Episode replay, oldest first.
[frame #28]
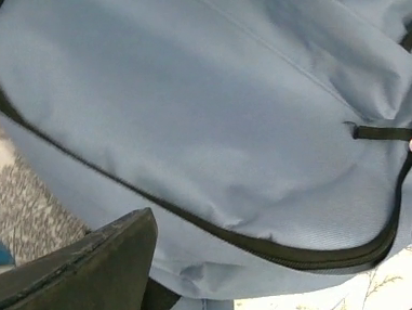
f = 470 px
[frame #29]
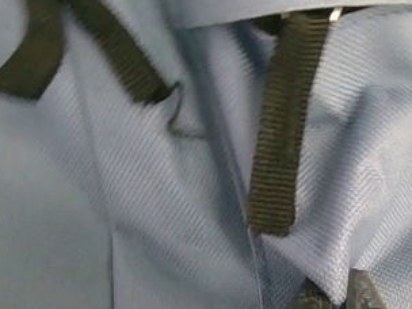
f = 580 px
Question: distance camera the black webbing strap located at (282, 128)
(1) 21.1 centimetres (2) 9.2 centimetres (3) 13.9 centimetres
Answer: 3

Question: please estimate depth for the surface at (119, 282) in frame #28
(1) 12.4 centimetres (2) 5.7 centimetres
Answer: 1

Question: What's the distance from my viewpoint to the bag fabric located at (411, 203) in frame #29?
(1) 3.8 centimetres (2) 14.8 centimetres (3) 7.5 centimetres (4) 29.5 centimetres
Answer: 2

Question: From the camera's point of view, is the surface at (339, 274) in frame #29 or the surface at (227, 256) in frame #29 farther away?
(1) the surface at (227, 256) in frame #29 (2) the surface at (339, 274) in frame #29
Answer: 1

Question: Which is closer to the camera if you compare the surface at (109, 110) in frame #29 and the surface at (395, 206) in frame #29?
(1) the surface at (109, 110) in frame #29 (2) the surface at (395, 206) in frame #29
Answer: 2

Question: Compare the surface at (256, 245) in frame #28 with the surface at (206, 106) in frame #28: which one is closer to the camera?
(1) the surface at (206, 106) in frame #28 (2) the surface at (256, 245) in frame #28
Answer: 2

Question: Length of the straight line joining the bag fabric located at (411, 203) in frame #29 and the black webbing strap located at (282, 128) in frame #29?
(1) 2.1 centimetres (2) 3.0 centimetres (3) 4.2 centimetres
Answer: 3

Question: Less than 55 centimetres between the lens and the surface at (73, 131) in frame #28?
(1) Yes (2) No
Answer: 1

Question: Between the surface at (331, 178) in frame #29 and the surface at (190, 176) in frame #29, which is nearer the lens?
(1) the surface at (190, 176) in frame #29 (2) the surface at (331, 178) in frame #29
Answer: 2

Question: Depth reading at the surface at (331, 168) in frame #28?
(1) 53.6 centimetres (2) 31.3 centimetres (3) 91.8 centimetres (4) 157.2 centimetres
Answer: 2

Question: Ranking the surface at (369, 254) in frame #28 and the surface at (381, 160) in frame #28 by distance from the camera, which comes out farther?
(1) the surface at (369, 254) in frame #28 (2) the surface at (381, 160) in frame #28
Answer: 2

